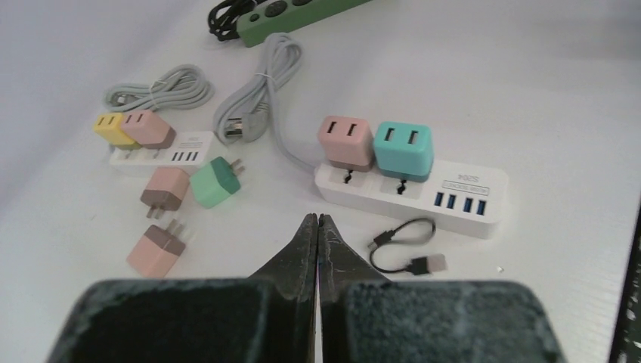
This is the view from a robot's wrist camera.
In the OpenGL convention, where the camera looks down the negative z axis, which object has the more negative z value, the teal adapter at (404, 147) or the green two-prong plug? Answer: the green two-prong plug
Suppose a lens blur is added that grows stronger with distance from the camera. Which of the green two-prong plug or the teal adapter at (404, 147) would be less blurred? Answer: the teal adapter
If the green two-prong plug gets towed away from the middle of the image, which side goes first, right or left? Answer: left
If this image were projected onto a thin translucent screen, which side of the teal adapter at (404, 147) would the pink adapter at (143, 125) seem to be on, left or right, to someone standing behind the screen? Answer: right
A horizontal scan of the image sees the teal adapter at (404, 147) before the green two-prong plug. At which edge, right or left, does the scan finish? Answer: left
